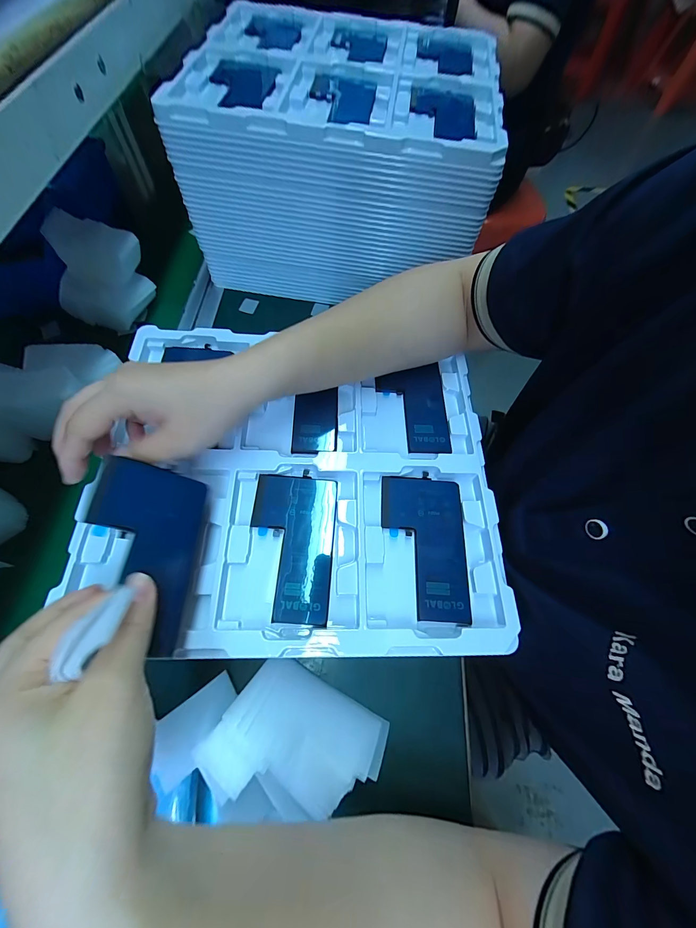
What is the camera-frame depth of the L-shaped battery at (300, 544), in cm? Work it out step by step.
Opposite edges: (297, 476), (285, 624)
Real span parallel to the image plane ≈ 11.3 cm
Span in pixels = √((297 - 285)² + (624 - 476)²) = 148 px
Focal length ≈ 330 px
Depth = focal length × real span / span in pixels = 330 × 11.3 / 148 = 25.2 cm
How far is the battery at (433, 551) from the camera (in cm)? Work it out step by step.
Opposite edges: (418, 478), (431, 622)
Real span parallel to the image plane ≈ 11.3 cm
Span in pixels = √((431 - 418)² + (622 - 478)²) = 145 px
Depth = focal length × real span / span in pixels = 330 × 11.3 / 145 = 25.7 cm
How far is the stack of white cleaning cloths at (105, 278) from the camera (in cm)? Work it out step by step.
Opposite edges: (53, 209), (129, 331)
Real span parallel to the image plane ≈ 16.7 cm
Span in pixels = √((129 - 53)² + (331 - 209)²) = 144 px
Depth = focal length × real span / span in pixels = 330 × 16.7 / 144 = 38.3 cm
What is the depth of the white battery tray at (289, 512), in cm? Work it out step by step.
Opposite edges: (47, 595), (513, 595)
Real span parallel to the image plane ≈ 39.1 cm
Span in pixels = 513 - 47 = 466 px
Depth = focal length × real span / span in pixels = 330 × 39.1 / 466 = 27.7 cm
